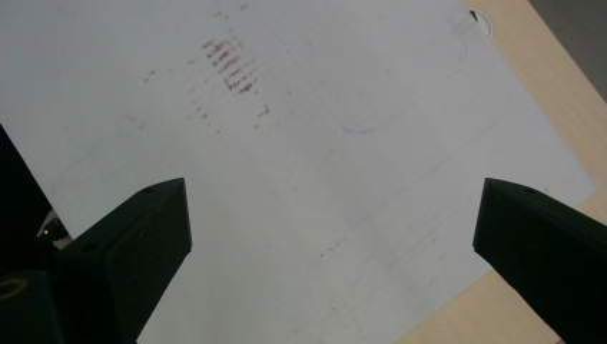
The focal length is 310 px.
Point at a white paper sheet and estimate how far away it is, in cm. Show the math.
Position in the image: (301, 178)
Endpoints: (33, 172), (583, 172)
Span in pixels = 583 - 33 = 550 px
Actual span ~ 60.6 cm
Distance from the camera = focal length * actual span / span in pixels = 310 * 60.6 / 550 = 34.2 cm
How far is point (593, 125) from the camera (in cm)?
37.5
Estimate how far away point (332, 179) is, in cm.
33.8
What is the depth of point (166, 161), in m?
0.33
